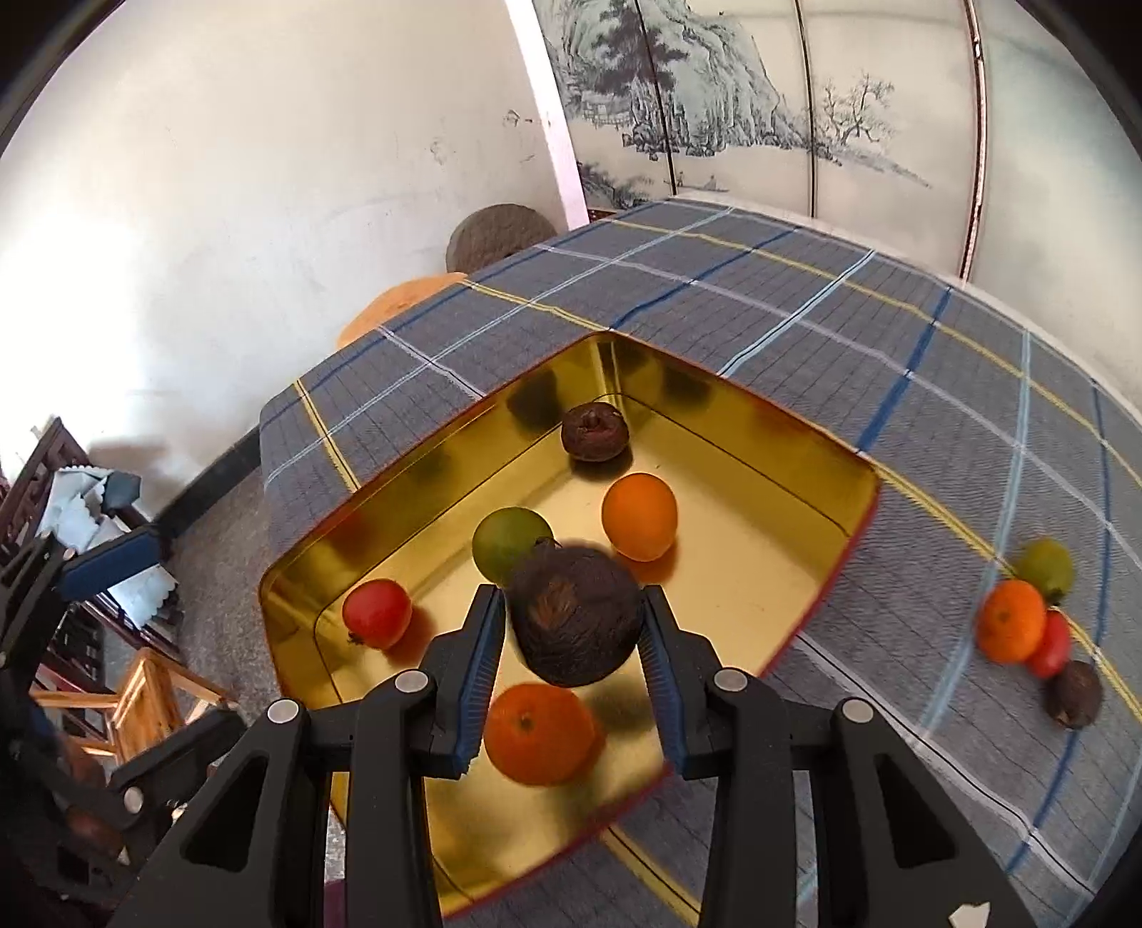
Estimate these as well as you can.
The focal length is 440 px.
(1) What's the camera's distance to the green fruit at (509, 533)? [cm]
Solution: 18 cm
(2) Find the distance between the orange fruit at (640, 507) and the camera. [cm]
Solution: 18 cm
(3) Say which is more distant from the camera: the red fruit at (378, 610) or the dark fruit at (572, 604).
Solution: The red fruit
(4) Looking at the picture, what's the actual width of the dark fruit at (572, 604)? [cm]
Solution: 3 cm
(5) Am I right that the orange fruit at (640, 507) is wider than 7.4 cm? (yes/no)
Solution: No
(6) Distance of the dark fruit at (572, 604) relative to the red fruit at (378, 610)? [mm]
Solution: 117 mm
